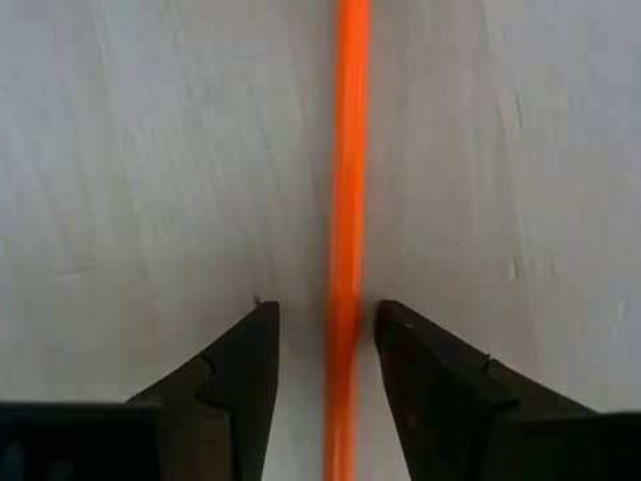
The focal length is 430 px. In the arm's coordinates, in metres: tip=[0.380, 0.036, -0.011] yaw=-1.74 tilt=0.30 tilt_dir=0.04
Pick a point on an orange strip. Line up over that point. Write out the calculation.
Orange strip: pixel (351, 54)
Going straight down, the gripper lands at: (332, 320)
Error right in the picture ~ 0.005 m
Error up in the picture ~ 0.063 m
Picture right, in the arm's axes = (cos(yaw), sin(yaw)) = (cos(-1.74), sin(-1.74)) = (-0.168, -0.986)
Picture up, in the arm's axes = (-sin(yaw), cos(yaw)) = (0.986, -0.168)
Move = error right * picture right + error up * picture up = 0.005 * (-0.168, -0.986) + 0.063 * (0.986, -0.168) = (0.061, -0.016) m
Goal = tip + move = (0.380, 0.036) + (0.061, -0.016) = (0.441, 0.020) m
Length of the move = sqrt(0.061**2 + (-0.016)**2) = 0.063 m
Lined up before the move (within 0.02 m)? 0.063 >= 0.02, so no
